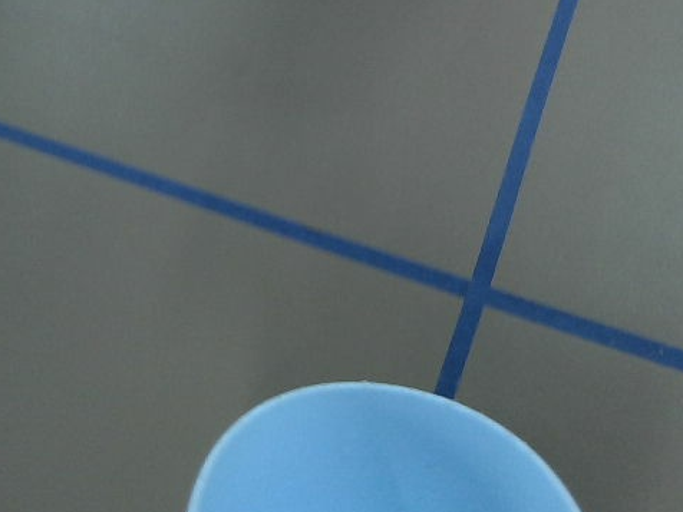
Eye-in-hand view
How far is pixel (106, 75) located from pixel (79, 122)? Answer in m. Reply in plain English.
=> roughly 0.037 m
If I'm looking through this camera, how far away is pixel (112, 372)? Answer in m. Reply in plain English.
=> It's about 0.363 m away.
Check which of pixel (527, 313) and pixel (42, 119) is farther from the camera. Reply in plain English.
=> Looks like pixel (42, 119).
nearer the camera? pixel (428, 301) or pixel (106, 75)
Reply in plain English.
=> Pixel (428, 301), it seems.
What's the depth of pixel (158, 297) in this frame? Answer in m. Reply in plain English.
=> Estimated at 0.372 m.
